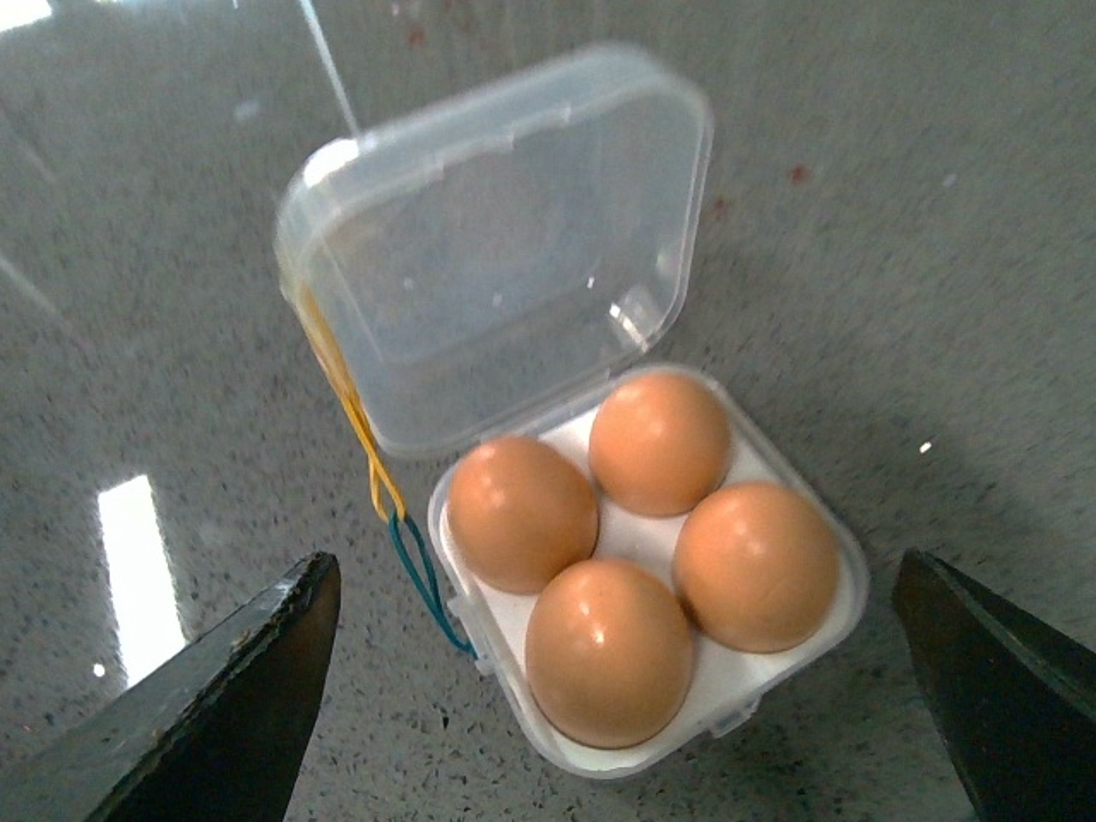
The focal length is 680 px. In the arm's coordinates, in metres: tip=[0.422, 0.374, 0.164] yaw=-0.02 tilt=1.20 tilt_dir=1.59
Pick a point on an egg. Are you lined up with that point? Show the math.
Egg: at (610, 634)
Going straight down, the gripper lands at: (615, 702)
Gap right in the image ≈ 0.000 m
Gap up in the image ≈ 0.013 m
Image right, in the arm's axes = (cos(yaw), sin(yaw)) = (cos(-0.02), sin(-0.02)) = (1.000, -0.020)
Image up, in the arm's axes = (-sin(yaw), cos(yaw)) = (0.020, 1.000)
Move = gap right · image right + gap up · image up = 0.000 · (1.000, -0.020) + 0.013 · (0.020, 1.000) = (0.000, 0.013) m
Target = tip + move = (0.422, 0.374) + (0.000, 0.013) = (0.422, 0.387) m
Distance to move = √(0.000² + 0.013²) = 0.013 m
Lined up (within 0.02 m)? 0.013 < 0.02, so yes
